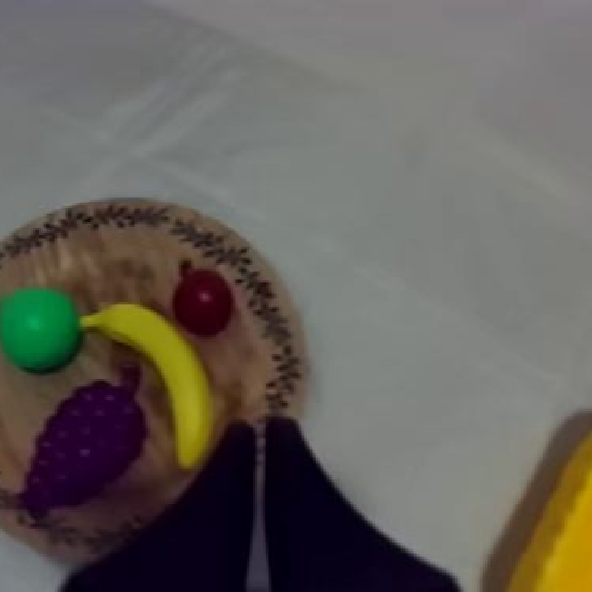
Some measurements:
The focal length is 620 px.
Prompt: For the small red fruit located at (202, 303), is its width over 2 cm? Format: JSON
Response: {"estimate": true}

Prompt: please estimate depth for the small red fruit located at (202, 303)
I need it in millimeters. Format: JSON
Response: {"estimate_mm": 451}

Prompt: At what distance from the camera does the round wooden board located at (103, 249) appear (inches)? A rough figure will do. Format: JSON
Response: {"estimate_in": 20}

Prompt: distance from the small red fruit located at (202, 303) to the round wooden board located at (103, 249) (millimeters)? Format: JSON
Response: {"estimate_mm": 116}

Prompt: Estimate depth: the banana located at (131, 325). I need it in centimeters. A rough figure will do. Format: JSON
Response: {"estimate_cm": 45}

